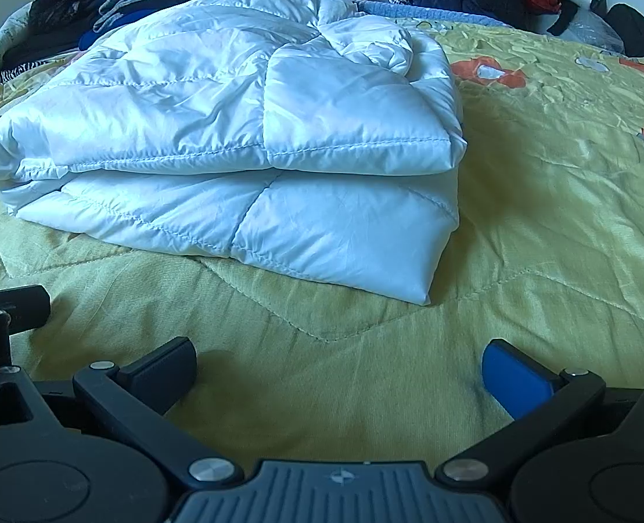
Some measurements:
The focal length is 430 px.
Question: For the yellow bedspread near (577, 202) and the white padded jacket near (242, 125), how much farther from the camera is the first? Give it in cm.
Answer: 5.7 centimetres.

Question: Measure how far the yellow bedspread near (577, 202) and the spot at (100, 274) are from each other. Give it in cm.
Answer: 25.8 centimetres.

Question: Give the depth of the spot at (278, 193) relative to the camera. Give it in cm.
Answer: 17.6 centimetres.

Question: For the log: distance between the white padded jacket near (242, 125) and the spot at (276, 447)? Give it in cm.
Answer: 11.8 centimetres.

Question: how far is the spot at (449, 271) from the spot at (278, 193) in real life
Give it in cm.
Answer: 8.0 centimetres.

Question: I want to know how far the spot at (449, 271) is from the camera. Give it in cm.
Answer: 18.3 centimetres.

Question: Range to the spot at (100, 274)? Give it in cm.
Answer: 18.6 centimetres.

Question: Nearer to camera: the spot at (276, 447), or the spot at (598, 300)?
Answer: The spot at (276, 447).

